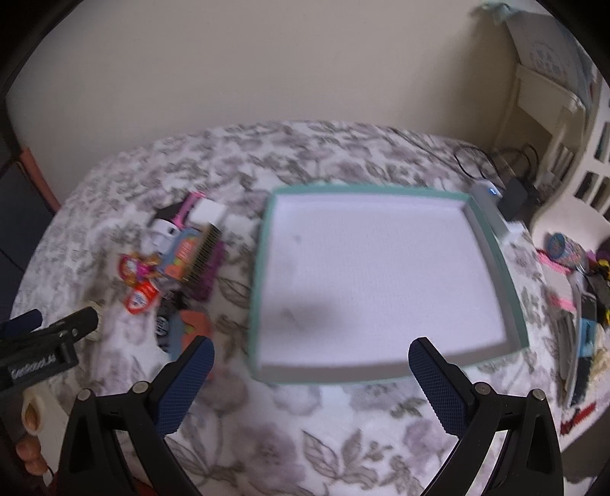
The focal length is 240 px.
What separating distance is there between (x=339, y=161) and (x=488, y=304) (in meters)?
0.308

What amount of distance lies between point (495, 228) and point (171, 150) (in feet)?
2.270

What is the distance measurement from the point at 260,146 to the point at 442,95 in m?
0.439

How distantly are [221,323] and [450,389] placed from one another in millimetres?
217

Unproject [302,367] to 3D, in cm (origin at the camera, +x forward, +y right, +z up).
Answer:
(20.1, -0.6, -8.9)

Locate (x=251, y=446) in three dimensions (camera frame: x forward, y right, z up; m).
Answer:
(0.162, -0.052, -0.160)

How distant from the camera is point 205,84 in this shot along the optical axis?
40.1 centimetres

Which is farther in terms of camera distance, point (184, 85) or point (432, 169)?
point (184, 85)

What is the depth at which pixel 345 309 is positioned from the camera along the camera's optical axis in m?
0.228

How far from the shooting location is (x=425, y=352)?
0.288 feet

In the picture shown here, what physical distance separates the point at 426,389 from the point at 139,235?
1.347 feet

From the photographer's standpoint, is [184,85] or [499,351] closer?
[499,351]

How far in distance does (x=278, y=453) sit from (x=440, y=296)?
227 millimetres

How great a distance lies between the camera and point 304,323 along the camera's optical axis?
8.79 inches

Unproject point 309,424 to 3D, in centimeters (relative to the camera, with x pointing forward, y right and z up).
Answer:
(17.4, 0.0, -13.7)

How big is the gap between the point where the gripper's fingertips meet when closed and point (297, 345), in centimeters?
9.1

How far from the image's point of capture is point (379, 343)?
20.9 cm

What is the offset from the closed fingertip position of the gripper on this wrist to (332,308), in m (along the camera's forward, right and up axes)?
(0.101, 0.022, -0.003)

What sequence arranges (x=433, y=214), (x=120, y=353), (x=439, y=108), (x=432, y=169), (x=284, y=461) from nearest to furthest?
(x=284, y=461)
(x=120, y=353)
(x=433, y=214)
(x=432, y=169)
(x=439, y=108)

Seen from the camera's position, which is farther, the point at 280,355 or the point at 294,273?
the point at 294,273

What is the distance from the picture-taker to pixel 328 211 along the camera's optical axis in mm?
297

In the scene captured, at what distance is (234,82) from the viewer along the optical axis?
400 millimetres

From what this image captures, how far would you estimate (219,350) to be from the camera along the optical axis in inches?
8.42

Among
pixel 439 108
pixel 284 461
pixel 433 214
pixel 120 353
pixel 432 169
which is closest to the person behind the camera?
pixel 284 461

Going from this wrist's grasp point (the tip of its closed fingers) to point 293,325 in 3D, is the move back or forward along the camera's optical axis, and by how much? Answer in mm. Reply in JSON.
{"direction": "forward", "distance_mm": 94}

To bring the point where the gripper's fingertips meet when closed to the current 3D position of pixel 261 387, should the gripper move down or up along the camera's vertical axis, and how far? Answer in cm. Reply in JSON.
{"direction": "down", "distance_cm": 7.3}

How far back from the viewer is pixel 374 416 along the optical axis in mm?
174
